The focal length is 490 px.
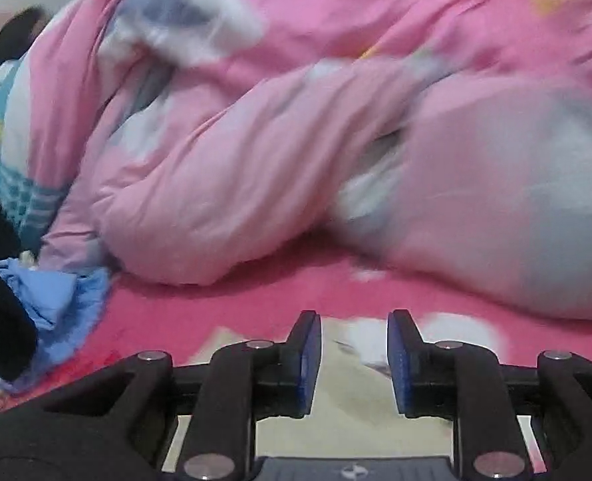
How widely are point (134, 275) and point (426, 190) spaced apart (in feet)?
1.57

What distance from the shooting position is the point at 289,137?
0.59 meters

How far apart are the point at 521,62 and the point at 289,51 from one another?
34.2cm

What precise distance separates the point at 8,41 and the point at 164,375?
1425mm

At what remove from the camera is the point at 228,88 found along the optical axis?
2.375 feet

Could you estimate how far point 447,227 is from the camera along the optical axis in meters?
0.52

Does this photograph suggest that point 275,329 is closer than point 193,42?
Yes

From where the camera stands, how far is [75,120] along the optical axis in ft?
2.37

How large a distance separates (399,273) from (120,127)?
18.95 inches

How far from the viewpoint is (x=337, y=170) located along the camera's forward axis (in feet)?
1.94

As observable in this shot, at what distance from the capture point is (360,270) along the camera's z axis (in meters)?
0.62

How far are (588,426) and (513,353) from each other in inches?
16.79

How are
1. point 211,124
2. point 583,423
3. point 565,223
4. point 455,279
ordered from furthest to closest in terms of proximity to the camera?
point 211,124
point 455,279
point 565,223
point 583,423

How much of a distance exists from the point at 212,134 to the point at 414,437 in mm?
439

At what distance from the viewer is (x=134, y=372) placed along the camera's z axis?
83 millimetres

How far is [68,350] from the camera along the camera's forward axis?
621mm

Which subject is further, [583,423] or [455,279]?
[455,279]

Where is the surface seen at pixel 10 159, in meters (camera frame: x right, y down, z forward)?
(-0.488, -0.126, 0.736)

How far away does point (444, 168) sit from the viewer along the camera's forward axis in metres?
0.51

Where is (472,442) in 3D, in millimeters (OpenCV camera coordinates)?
(24, 28, 62)

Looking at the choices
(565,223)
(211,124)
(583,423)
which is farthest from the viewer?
(211,124)

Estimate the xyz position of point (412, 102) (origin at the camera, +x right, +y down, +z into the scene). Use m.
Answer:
(0.137, -0.164, 0.562)

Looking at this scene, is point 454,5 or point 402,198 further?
point 454,5
